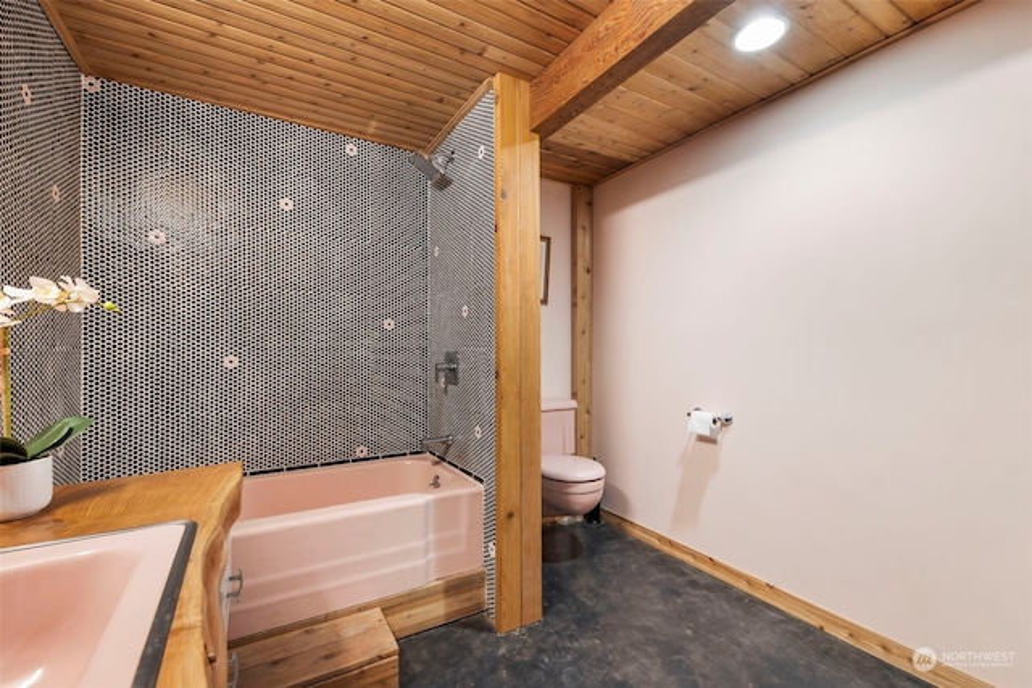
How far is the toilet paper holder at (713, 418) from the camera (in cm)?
220.1
